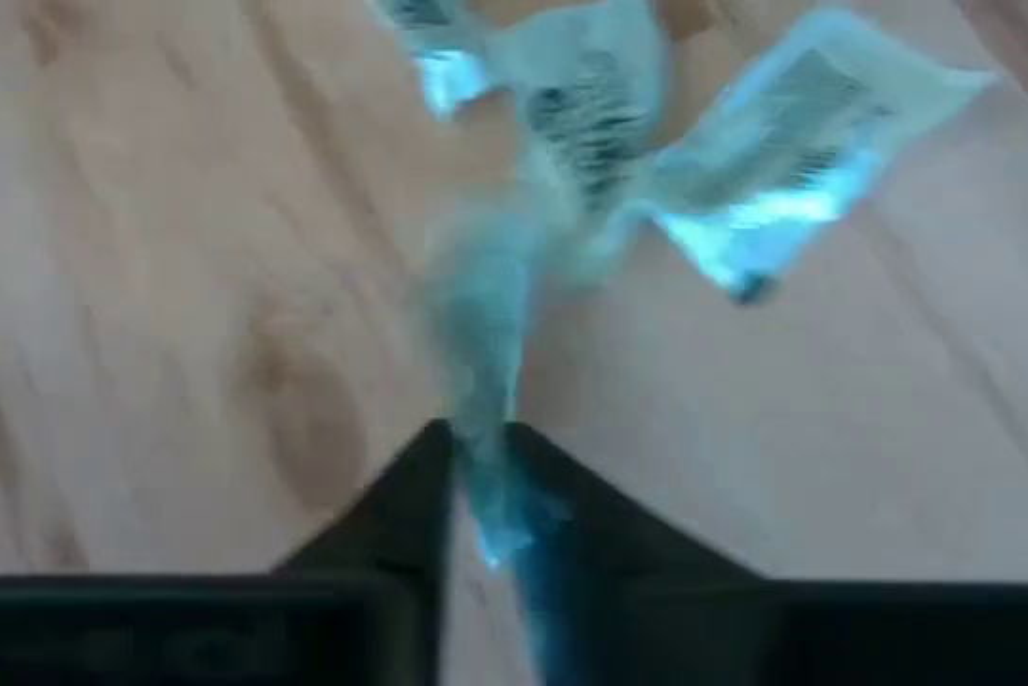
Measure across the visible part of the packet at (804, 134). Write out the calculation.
True size ≈ 3.2 cm
Opposite edges: (746, 72), (860, 195)
Size in pixels = √((860 - 746)² + (195 - 72)²) = 168 px
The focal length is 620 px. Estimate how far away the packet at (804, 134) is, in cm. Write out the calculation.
Depth = focal length · true size / size in pixels = 620 · 3.2 / 168 = 11.8 cm
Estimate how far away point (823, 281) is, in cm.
11.5
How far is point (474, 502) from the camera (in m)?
0.108
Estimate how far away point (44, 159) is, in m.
0.130
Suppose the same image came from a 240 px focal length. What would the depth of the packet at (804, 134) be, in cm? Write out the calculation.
Depth = focal length · true size / size in pixels = 240 · 3.2 / 168 = 4.6 cm
